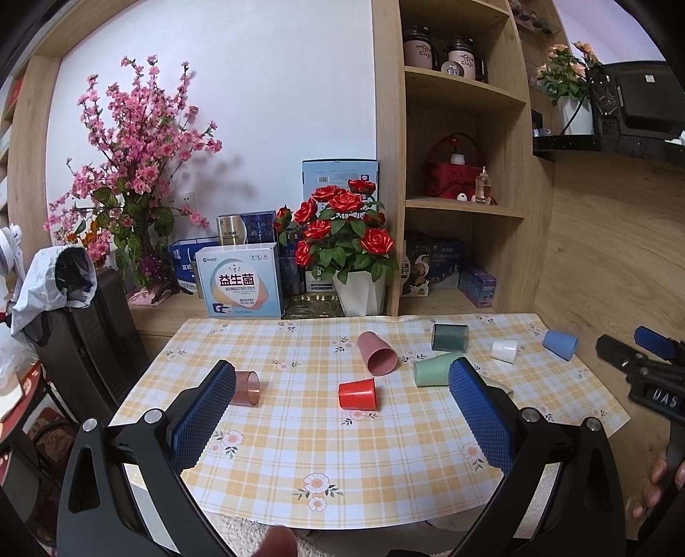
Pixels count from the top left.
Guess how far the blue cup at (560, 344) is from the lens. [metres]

0.535 metres

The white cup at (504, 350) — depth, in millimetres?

547 millimetres

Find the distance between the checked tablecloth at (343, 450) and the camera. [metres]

0.381 metres

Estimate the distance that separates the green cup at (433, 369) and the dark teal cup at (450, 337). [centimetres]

14.6 centimetres

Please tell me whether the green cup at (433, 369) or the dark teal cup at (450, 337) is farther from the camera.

the dark teal cup

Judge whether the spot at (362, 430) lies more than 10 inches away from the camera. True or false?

true

